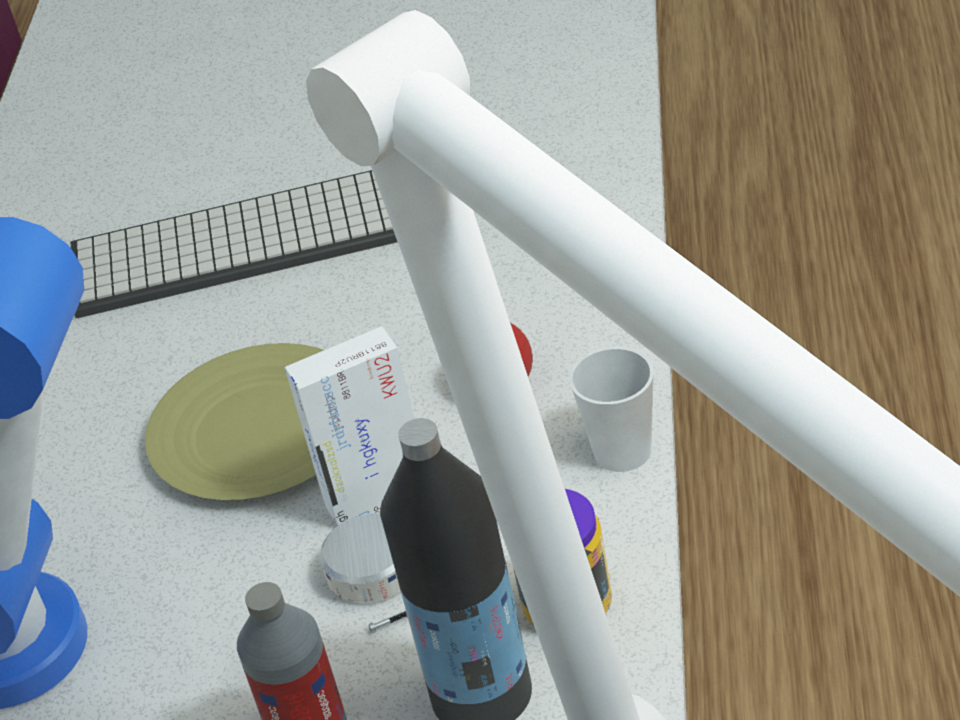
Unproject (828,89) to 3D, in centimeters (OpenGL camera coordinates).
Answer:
(59.9, 46.5, -344.8)

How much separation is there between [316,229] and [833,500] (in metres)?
0.905

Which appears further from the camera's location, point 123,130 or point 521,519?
point 123,130

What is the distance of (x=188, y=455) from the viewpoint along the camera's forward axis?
1987 millimetres

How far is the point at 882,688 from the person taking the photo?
248.7cm

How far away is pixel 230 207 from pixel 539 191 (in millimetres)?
1204

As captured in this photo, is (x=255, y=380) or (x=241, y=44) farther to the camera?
(x=241, y=44)

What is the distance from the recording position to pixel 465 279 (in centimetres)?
124.7

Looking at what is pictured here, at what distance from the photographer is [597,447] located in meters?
1.873

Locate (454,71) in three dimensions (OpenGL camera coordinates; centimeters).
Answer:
(-1.5, 17.1, -118.7)

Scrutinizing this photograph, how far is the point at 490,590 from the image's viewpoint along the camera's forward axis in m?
1.586

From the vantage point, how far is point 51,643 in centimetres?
178.9

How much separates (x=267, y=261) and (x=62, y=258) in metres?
0.640

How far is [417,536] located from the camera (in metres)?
1.532

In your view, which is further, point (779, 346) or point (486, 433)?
point (486, 433)

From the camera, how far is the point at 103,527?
194.0 centimetres

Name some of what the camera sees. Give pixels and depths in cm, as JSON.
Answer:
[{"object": "box", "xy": [353, 420], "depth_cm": 181.8}, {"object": "bottle", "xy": [286, 660], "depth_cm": 161.2}]

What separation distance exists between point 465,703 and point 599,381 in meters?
0.370
